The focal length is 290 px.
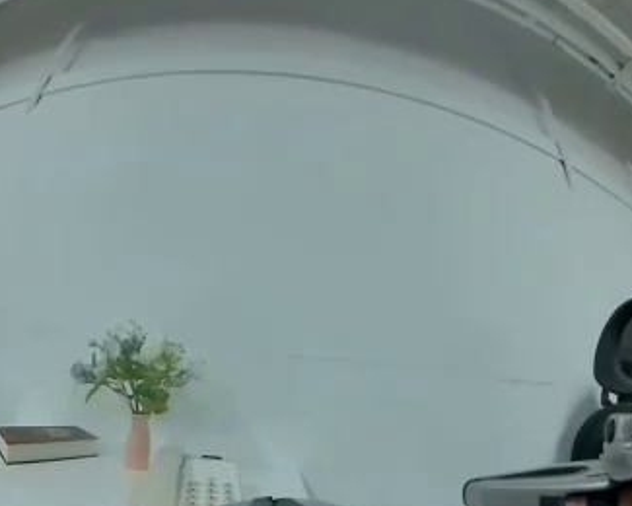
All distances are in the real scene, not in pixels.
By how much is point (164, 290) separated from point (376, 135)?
907mm

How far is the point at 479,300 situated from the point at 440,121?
0.75m

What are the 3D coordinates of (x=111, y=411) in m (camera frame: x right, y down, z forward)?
(-0.554, 0.399, 0.592)

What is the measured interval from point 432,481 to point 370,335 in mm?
471

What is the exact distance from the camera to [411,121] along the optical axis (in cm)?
119.1

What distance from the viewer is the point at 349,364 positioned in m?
0.76

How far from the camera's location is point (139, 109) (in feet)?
3.42

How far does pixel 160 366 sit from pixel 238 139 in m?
0.82

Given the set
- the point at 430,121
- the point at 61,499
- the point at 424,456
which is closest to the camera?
the point at 61,499

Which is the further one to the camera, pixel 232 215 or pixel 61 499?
pixel 232 215

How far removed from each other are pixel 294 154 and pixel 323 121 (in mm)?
201

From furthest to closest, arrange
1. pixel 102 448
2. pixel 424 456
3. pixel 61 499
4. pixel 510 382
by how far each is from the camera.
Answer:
pixel 510 382
pixel 424 456
pixel 102 448
pixel 61 499

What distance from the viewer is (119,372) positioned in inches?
18.50

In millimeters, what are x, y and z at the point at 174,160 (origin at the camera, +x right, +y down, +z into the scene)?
(-460, -333, 952)

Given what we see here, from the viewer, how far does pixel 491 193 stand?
3.650 feet

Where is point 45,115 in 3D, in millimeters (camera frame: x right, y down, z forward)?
(-1124, -711, 1008)

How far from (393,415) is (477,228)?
2.304 feet

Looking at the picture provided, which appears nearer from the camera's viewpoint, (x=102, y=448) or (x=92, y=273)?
(x=102, y=448)

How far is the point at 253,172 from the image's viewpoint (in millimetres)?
968

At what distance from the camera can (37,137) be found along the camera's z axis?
37.56 inches

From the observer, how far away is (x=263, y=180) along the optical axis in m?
0.96

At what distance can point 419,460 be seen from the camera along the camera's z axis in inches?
26.70

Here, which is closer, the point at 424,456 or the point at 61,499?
the point at 61,499
